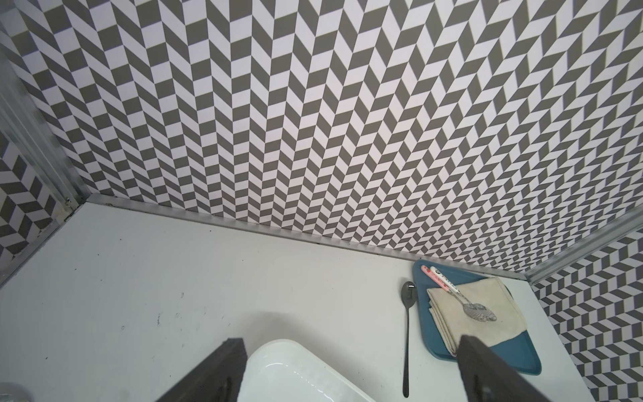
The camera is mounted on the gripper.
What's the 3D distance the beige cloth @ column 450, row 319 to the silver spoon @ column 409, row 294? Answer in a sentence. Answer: The beige cloth @ column 450, row 319 and the silver spoon @ column 409, row 294 sit about 101 millimeters from each other.
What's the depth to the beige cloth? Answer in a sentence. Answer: Looking through the camera, the beige cloth is about 495 millimeters away.
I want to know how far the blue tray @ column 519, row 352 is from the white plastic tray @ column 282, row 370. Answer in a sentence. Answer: The distance separating the blue tray @ column 519, row 352 and the white plastic tray @ column 282, row 370 is roughly 550 millimeters.
